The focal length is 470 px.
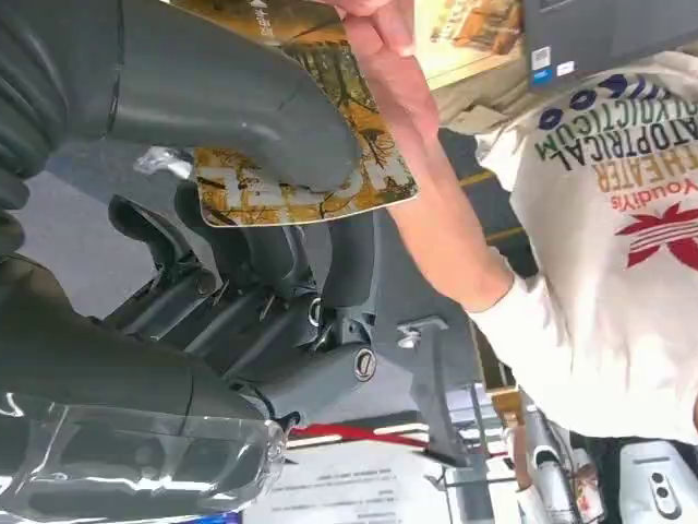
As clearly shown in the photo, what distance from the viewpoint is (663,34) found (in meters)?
0.455

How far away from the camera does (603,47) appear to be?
45.8 cm

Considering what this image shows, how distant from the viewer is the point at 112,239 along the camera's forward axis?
1954mm

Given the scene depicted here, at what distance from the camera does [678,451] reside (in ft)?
4.157

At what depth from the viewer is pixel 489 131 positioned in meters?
0.871

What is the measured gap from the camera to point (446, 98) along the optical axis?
79.5 cm

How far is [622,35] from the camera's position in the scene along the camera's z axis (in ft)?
1.472
